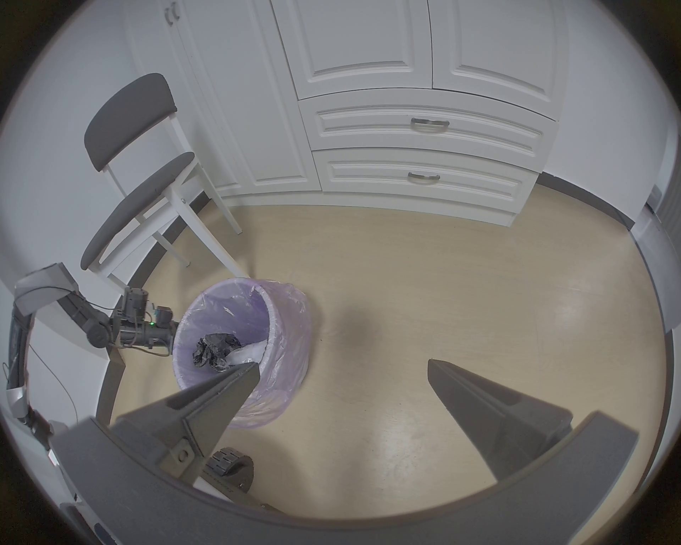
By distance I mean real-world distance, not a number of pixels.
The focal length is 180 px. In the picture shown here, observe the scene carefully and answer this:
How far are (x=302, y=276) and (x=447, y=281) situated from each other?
0.46 meters

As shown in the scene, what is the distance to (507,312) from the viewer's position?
0.41 metres

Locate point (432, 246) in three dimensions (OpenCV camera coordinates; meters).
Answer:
(0.317, -0.091, 0.586)

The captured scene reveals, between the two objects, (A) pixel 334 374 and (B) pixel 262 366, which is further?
(A) pixel 334 374

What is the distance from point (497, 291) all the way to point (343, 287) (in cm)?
47.9

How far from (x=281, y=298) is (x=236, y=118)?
2.409ft

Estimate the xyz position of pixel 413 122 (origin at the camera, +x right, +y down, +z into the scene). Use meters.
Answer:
(0.209, -0.429, 0.413)

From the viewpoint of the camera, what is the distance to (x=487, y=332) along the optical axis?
0.40 metres

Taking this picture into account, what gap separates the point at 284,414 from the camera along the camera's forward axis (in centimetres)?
37.6

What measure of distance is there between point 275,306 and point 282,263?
40.1cm

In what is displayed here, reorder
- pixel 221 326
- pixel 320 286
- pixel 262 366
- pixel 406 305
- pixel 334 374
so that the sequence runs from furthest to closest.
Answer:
pixel 320 286 > pixel 406 305 > pixel 334 374 > pixel 221 326 > pixel 262 366

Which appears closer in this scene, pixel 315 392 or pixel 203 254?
pixel 315 392

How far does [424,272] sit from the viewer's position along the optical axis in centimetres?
53.7

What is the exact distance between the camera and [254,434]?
34.9 cm

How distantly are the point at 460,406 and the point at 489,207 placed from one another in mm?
760

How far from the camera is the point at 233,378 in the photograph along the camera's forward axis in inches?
2.51

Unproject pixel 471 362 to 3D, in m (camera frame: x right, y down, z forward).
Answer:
(0.325, 0.222, 0.369)

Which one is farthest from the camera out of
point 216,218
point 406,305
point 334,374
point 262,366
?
point 216,218

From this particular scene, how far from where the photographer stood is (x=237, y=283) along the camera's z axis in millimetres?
318

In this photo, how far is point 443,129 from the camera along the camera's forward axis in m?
0.40

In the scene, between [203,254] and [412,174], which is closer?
[412,174]

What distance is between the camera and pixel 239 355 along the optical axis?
1.039 feet

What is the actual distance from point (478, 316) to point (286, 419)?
56.9 centimetres
